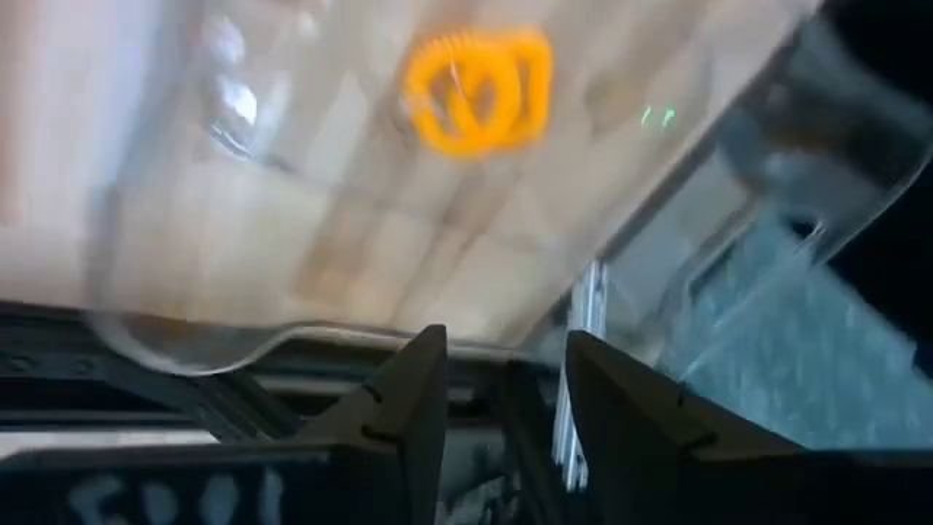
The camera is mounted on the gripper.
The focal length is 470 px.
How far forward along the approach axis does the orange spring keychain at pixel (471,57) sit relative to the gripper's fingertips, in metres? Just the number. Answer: 0.168
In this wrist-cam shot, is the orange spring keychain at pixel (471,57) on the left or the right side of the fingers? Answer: left
